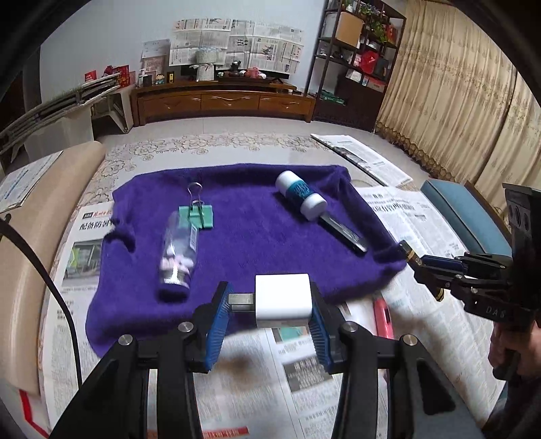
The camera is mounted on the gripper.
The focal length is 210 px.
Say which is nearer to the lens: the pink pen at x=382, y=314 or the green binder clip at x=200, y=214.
the pink pen
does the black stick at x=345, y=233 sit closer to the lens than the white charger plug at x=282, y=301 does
no
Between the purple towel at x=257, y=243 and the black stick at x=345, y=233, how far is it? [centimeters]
11.7 centimeters
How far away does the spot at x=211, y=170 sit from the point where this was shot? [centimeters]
28.2 centimeters
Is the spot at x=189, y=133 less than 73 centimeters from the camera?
no
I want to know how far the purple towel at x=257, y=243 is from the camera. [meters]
0.242 meters
